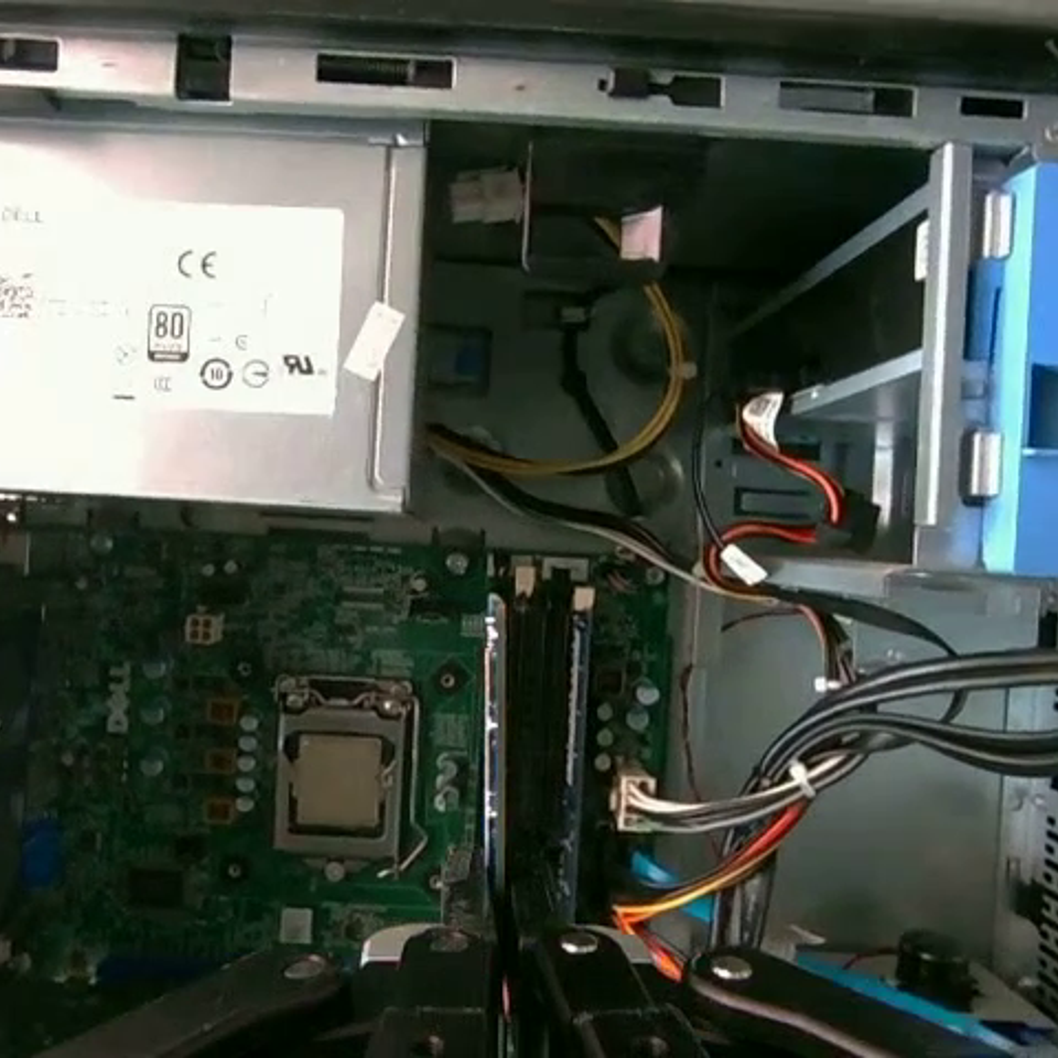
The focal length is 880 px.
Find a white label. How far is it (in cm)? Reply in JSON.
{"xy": [162, 311], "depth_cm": 18.1}
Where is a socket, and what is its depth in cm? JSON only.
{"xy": [340, 785], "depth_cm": 31.7}
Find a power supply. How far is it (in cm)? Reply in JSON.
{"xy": [93, 298], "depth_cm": 18.1}
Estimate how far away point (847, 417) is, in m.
0.261
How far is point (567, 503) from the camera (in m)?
0.329
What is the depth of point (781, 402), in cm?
26.0
